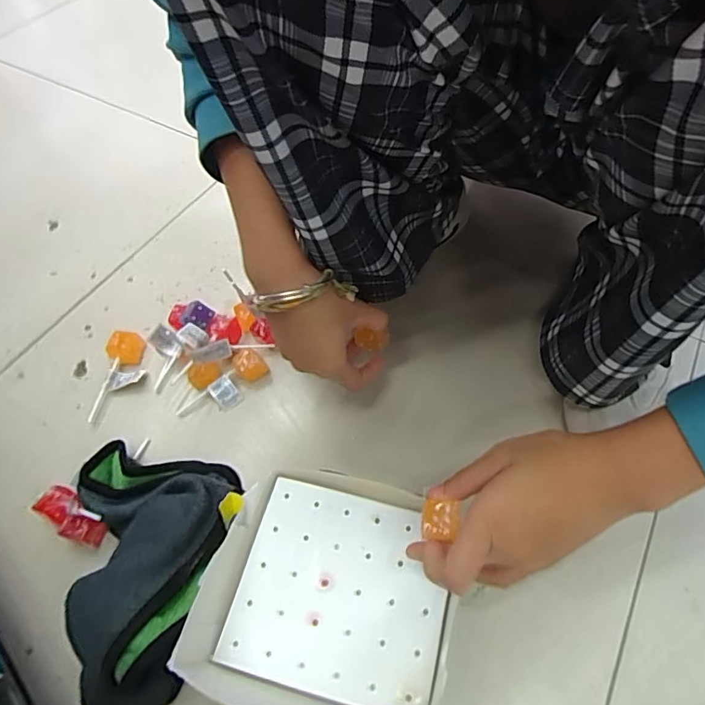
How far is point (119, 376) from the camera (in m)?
0.451
